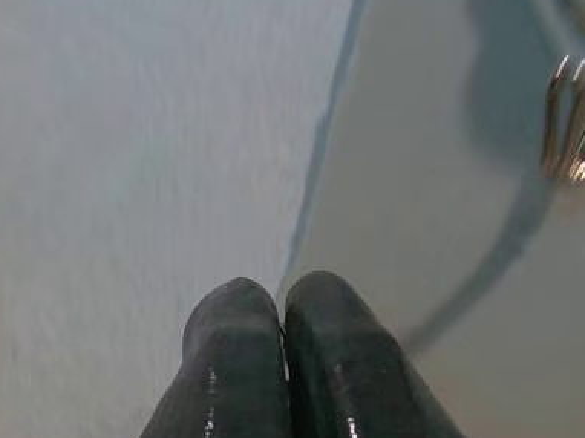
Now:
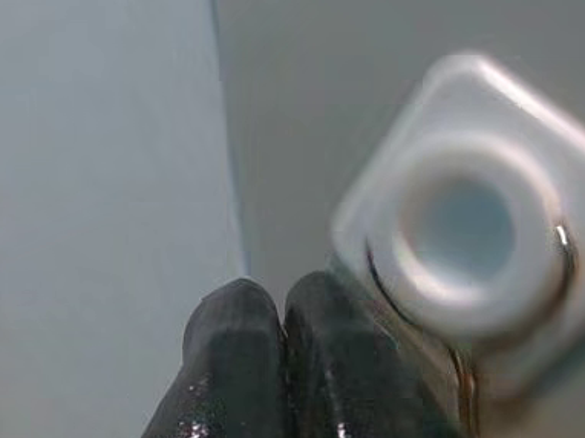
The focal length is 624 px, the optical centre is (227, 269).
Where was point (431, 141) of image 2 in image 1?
out of view
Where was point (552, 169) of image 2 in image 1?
out of view
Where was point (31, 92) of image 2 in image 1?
out of view
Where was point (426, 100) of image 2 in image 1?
out of view
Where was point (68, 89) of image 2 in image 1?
out of view
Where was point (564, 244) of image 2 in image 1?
out of view
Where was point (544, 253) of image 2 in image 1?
out of view
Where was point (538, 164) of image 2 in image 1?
out of view
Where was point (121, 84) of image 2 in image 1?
out of view
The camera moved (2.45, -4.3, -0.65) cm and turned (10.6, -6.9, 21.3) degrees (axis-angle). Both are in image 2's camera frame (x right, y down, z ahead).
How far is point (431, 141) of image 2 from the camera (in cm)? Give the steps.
Match in image 1: out of view, so can't triangulate
Depth ~ 9.5 cm
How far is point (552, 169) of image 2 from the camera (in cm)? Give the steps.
Match in image 1: out of view, so can't triangulate
Depth ~ 8.6 cm
